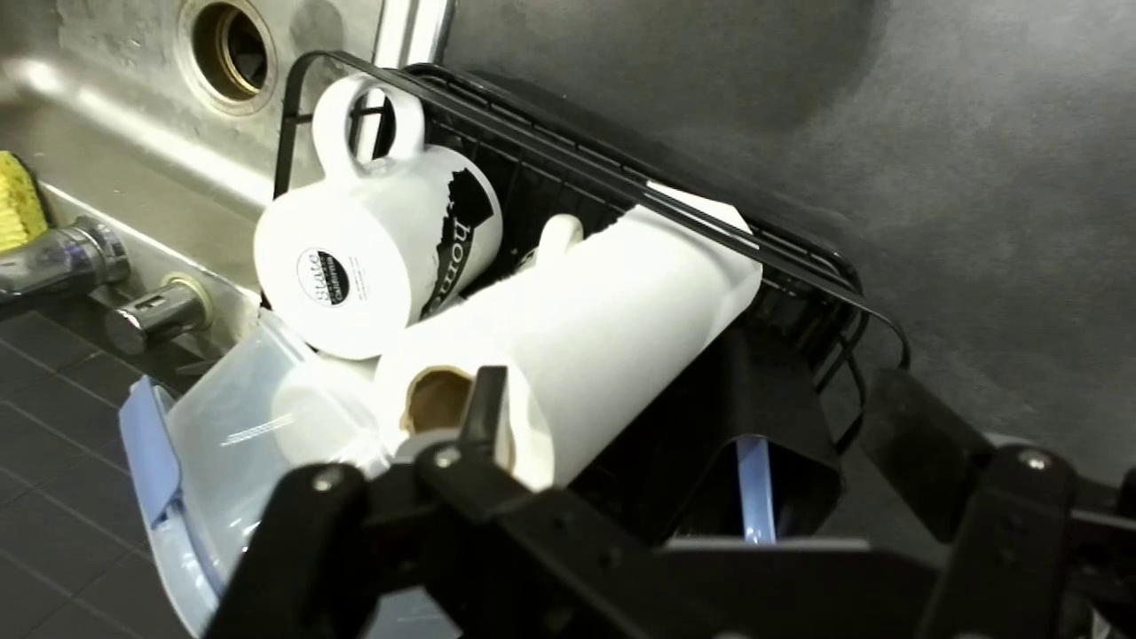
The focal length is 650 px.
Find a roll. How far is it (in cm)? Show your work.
Pixel: (597, 322)
Edge pixels: (527, 270), (615, 436)
Apparent size = sqrt((615 - 527)^2 + (436 - 270)^2) = 188 px
True size: about 6.4 cm
Distance from the camera = focal length * true size / apparent size = 650 * 6.4 / 188 = 22.1 cm
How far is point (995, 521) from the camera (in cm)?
9.1
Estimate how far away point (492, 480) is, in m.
0.107
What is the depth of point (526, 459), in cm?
17.6
